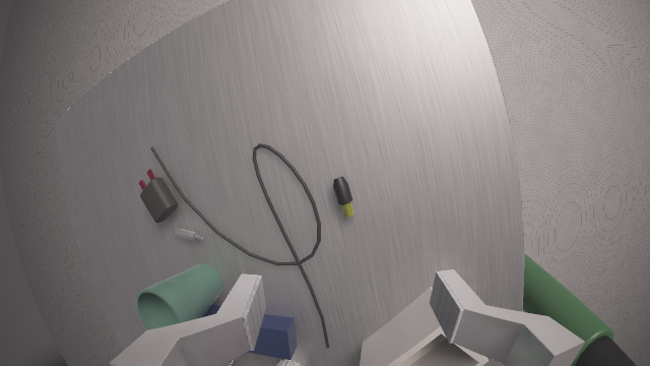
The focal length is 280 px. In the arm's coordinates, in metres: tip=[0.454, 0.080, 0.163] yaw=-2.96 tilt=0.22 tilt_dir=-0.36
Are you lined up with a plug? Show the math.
Plug: pixel (343, 195)
Spot straight below the gripper: (366, 206)
Offset right in the image ≈ -0.021 m
Offset up in the image ≈ 0.013 m
Image right, in the arm's axes = (cos(yaw), sin(yaw)) = (cos(-2.96), sin(-2.96)) = (-0.984, -0.181)
Image up, in the arm's axes = (-sin(yaw), cos(yaw)) = (0.181, -0.984)
Move = offset right × image right + offset up × image up = -0.021 × (-0.984, -0.181) + 0.013 × (0.181, -0.984) = (0.023, -0.009) m
Goal = tip + move = (0.454, 0.080) + (0.023, -0.009) = (0.477, 0.071) m
Distance to move = √(0.023² + (-0.009)²) = 0.025 m
Lined up (within 0.02 m)? 0.025 ≥ 0.02, so no
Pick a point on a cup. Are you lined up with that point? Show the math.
Cup: pixel (180, 296)
Spot straight below the gripper: (366, 206)
Offset right in the image ≈ -0.171 m
Offset up in the image ≈ -0.082 m
Image right, in the arm's axes = (cos(yaw), sin(yaw)) = (cos(-2.96), sin(-2.96)) = (-0.984, -0.181)
Image up, in the arm's axes = (-sin(yaw), cos(yaw)) = (0.181, -0.984)
Move = offset right × image right + offset up × image up = -0.171 × (-0.984, -0.181) + (-0.082) × (0.181, -0.984) = (0.153, 0.112) m
Goal = tip + move = (0.454, 0.080) + (0.153, 0.112) = (0.607, 0.192) m
Distance to move = √(0.153² + 0.112²) = 0.190 m
Lined up (within 0.02 m)? 0.190 ≥ 0.02, so no
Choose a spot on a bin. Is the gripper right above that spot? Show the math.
Bin: pixel (414, 337)
Spot straight below the gripper: (366, 206)
Offset right in the image ≈ 0.051 m
Offset up in the image ≈ -0.107 m
Image right, in the arm's axes = (cos(yaw), sin(yaw)) = (cos(-2.96), sin(-2.96)) = (-0.984, -0.181)
Image up, in the arm's axes = (-sin(yaw), cos(yaw)) = (0.181, -0.984)
Move = offset right × image right + offset up × image up = 0.051 × (-0.984, -0.181) + (-0.107) × (0.181, -0.984) = (-0.070, 0.096) m
Goal = tip + move = (0.454, 0.080) + (-0.070, 0.096) = (0.384, 0.176) m
Distance to move = √((-0.070)² + 0.096²) = 0.119 m
Lined up (within 0.02 m)? 0.119 ≥ 0.02, so no
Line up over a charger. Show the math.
Charger: pixel (157, 197)
Spot straight below the gripper: (366, 206)
Offset right in the image ≈ -0.237 m
Offset up in the image ≈ 0.004 m
Image right, in the arm's axes = (cos(yaw), sin(yaw)) = (cos(-2.96), sin(-2.96)) = (-0.984, -0.181)
Image up, in the arm's axes = (-sin(yaw), cos(yaw)) = (0.181, -0.984)
Move = offset right × image right + offset up × image up = -0.237 × (-0.984, -0.181) + 0.004 × (0.181, -0.984) = (0.234, 0.039) m
Goal = tip + move = (0.454, 0.080) + (0.234, 0.039) = (0.688, 0.119) m
Distance to move = √(0.234² + 0.039²) = 0.237 m
Lined up to begin with (within 0.02 m)? 0.237 ≥ 0.02, so no
